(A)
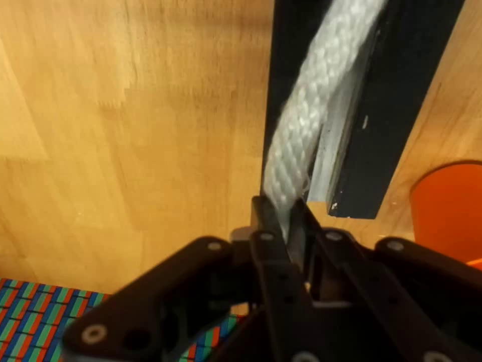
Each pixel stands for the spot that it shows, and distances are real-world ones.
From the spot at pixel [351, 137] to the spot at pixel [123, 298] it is 13 centimetres.
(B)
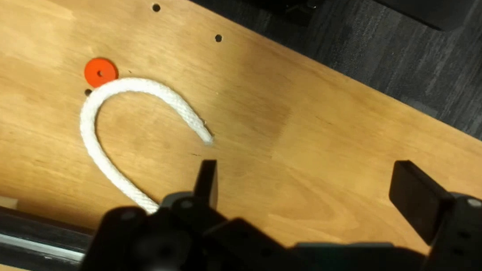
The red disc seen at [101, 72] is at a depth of 40 centimetres.
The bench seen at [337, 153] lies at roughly 45 centimetres from the camera.
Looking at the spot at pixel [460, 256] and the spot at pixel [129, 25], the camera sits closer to the spot at pixel [460, 256].
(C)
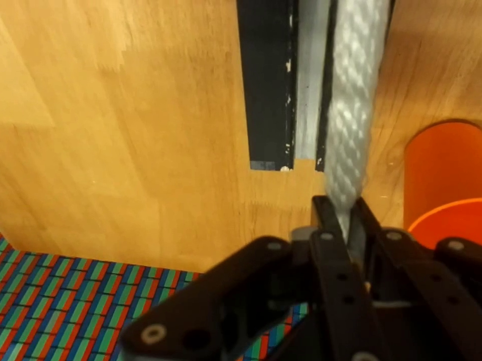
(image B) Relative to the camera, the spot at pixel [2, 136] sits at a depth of 41 centimetres.
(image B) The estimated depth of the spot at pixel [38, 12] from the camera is 38 centimetres.
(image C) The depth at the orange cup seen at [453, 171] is 21 centimetres.
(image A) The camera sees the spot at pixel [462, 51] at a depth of 21 centimetres.
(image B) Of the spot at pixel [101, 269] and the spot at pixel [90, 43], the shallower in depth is the spot at pixel [101, 269].
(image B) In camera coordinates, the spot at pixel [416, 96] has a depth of 123 centimetres.
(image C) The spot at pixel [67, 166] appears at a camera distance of 36 centimetres.
